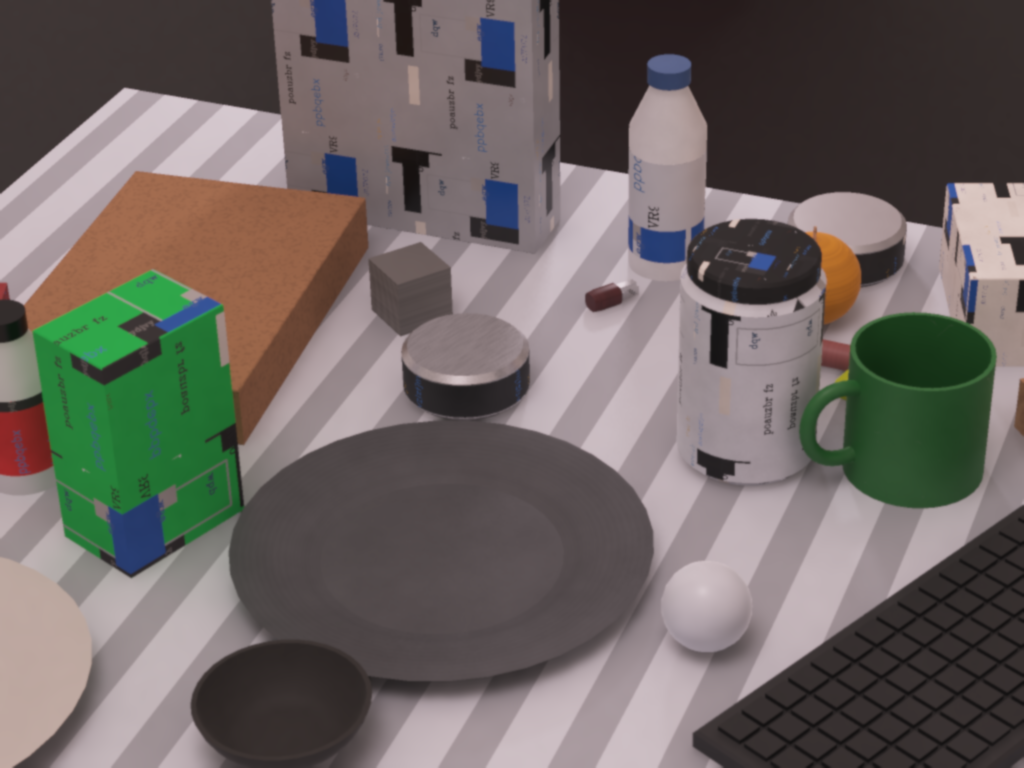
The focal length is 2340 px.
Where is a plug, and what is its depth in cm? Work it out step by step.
Location: (610, 295)
Edge pixels: (585, 303), (638, 286)
Size in the image = √((638 − 585)² + (303 − 286)²) = 56 px
Real size ≈ 4.1 cm
Depth = focal length × real size / size in the image = 2340 × 4.1 / 56 = 171.3 cm
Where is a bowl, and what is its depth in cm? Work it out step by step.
Location: (281, 704)
Edge pixels: (190, 703), (370, 703)
Size in the image = 370 − 190 = 180 px
Real size ≈ 9.7 cm
Depth = focal length × real size / size in the image = 2340 × 9.7 / 180 = 126.1 cm
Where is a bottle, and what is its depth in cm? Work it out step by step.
Location: (665, 172)
Edge pixels: (666, 280), (669, 54)
Size in the image = √((669 − 666)² + (280 − 54)²) = 226 px
Real size ≈ 16.4 cm
Depth = focal length × real size / size in the image = 2340 × 16.4 / 226 = 169.8 cm
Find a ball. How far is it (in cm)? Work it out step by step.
Location: (706, 606)
Edge pixels: (707, 561), (707, 651)
Size in the image = 651 − 561 = 90 px
Real size ≈ 5.1 cm
Depth = focal length × real size / size in the image = 2340 × 5.1 / 90 = 132.6 cm
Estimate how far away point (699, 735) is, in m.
1.27
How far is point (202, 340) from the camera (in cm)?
137.8
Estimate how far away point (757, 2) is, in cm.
356.9
